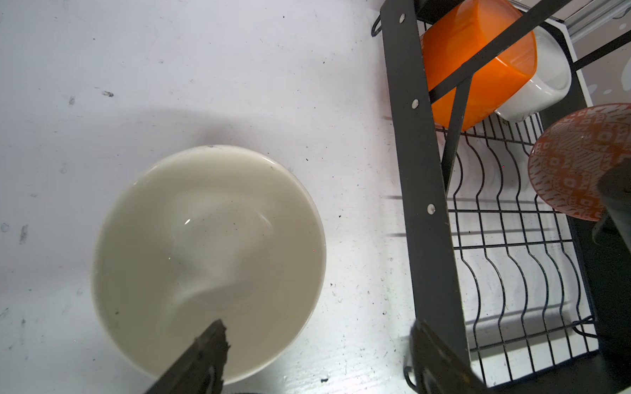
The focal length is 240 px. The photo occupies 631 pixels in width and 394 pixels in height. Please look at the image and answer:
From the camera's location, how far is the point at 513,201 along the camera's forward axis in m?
0.303

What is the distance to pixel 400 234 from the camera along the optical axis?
0.255 metres

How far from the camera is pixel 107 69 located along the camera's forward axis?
196 millimetres

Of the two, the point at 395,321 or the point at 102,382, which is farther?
the point at 395,321

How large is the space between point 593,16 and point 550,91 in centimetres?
47.4

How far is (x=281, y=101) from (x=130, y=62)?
5.15 inches

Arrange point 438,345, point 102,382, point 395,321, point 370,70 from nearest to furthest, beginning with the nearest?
point 438,345, point 102,382, point 395,321, point 370,70

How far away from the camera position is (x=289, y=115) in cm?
24.1

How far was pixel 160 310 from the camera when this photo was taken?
5.40 inches

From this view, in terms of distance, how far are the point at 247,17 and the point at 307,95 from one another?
0.326ft

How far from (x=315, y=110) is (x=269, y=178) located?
0.129m

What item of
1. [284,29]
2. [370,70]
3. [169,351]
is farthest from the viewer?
[370,70]

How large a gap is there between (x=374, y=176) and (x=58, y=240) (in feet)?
0.862

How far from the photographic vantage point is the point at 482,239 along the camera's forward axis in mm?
278

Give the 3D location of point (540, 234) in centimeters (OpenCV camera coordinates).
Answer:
(29.0, 4.5, 30.4)

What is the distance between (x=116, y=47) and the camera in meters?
0.202

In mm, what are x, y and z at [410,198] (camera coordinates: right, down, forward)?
(89, 1, 223)

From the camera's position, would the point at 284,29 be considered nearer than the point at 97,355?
No

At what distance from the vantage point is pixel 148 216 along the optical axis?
134 mm

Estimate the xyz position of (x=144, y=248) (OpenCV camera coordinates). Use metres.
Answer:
(-0.098, 0.027, 0.137)

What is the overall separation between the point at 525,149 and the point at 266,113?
0.352 metres

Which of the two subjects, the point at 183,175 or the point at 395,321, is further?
the point at 395,321

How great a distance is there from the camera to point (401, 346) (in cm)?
22.9
